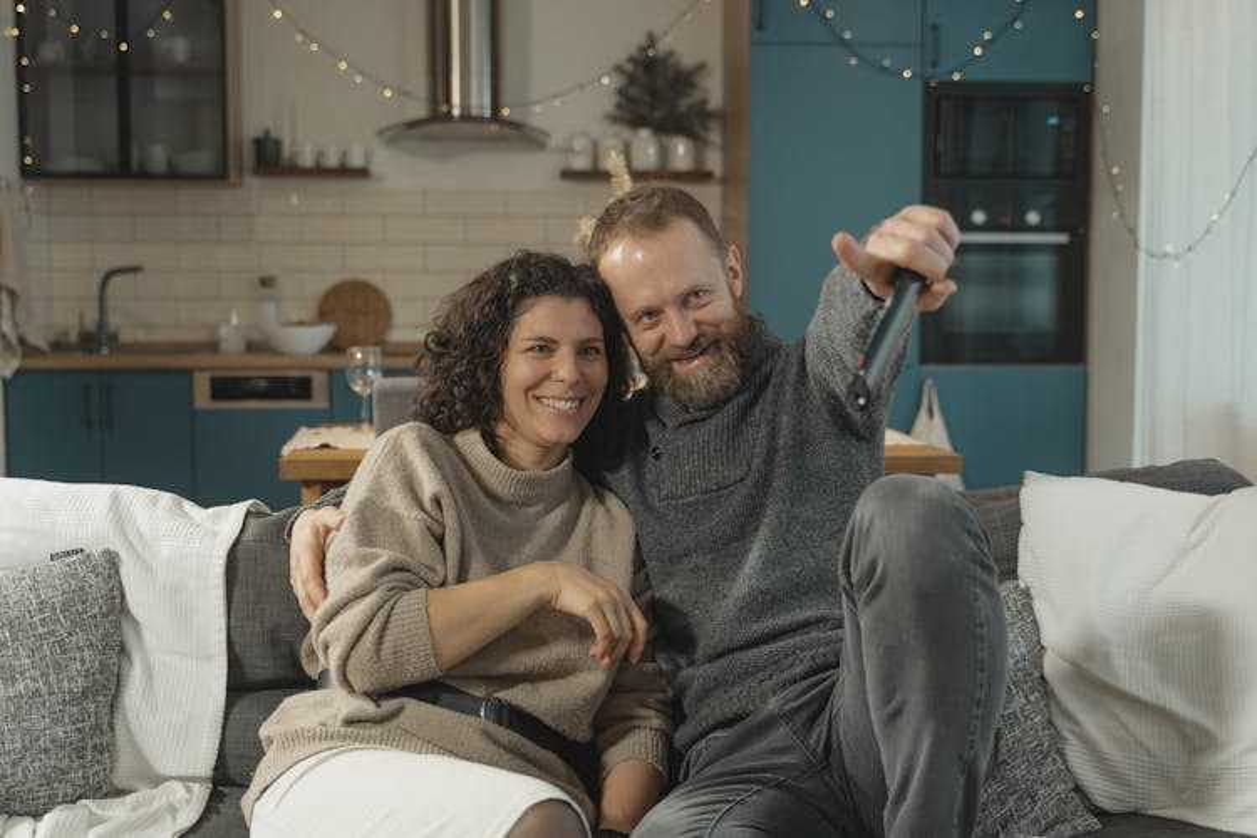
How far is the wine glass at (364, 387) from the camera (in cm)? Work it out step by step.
Edges: (366, 345), (361, 424)
True size ~ 20.6 cm
Size in pixels = sqrt((366 - 361)**2 + (424 - 345)**2) = 79 px
Focal length ~ 1320 px
Depth = focal length * true size / size in pixels = 1320 * 20.6 / 79 = 344.2 cm
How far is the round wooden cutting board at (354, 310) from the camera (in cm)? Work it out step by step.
Edges: (316, 314), (393, 315)
True size ~ 32.2 cm
Size in pixels = sqrt((393 - 316)**2 + (315 - 314)**2) = 77 px
Depth = focal length * true size / size in pixels = 1320 * 32.2 / 77 = 552.0 cm
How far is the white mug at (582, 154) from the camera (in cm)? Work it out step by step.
Edges: (580, 132), (580, 171)
True size ~ 16.3 cm
Size in pixels = 171 - 132 = 39 px
Depth = focal length * true size / size in pixels = 1320 * 16.3 / 39 = 551.7 cm
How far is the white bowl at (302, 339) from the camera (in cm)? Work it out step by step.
Edges: (268, 336), (334, 335)
True size ~ 25.5 cm
Size in pixels = sqrt((334 - 268)**2 + (336 - 335)**2) = 66 px
Depth = focal length * true size / size in pixels = 1320 * 25.5 / 66 = 510.0 cm
